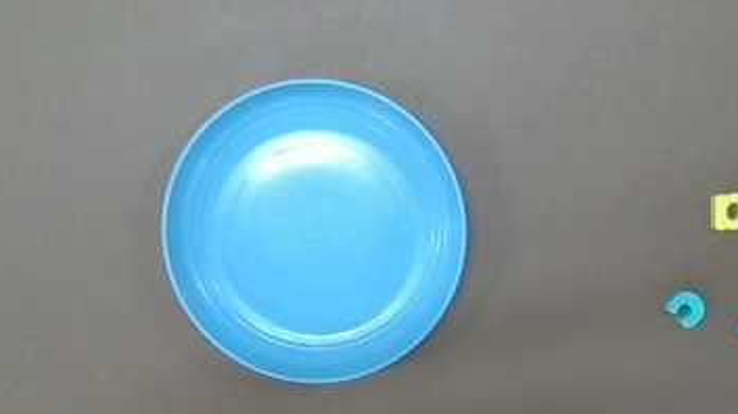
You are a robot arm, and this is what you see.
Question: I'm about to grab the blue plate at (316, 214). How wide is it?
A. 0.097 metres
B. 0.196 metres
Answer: B.

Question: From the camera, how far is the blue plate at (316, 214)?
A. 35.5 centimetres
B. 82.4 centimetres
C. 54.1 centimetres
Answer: C.

